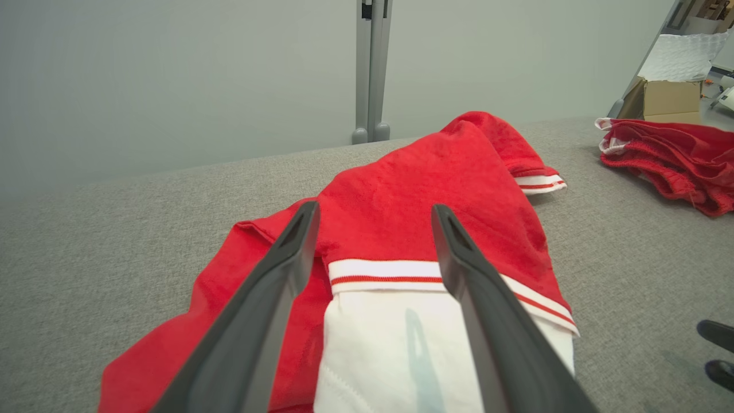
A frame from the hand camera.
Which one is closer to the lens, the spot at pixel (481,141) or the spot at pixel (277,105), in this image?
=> the spot at pixel (481,141)
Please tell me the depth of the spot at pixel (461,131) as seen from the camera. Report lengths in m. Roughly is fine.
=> about 0.19 meters
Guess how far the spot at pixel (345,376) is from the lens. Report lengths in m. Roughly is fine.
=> about 0.11 meters
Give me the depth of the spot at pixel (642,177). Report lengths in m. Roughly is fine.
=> about 0.29 meters
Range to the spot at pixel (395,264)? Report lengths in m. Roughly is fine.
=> about 0.15 meters
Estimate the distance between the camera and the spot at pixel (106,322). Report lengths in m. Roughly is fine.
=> about 0.15 meters
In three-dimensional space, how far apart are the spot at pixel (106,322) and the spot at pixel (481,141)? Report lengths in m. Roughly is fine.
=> about 0.25 meters
